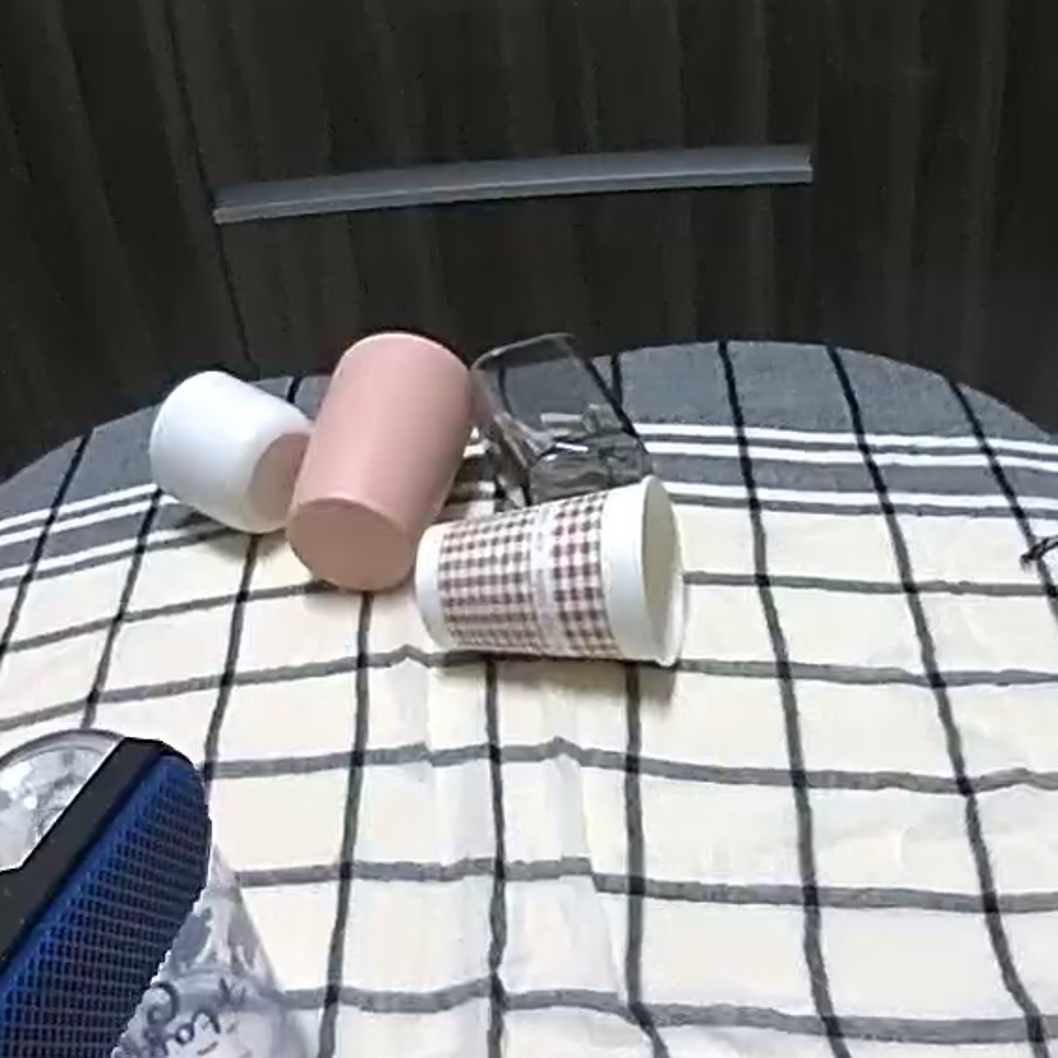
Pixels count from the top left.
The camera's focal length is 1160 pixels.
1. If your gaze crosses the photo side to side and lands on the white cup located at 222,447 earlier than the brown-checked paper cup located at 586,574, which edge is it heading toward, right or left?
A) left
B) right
B
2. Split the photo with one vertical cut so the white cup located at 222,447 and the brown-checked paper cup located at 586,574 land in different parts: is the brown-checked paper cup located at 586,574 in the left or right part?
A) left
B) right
B
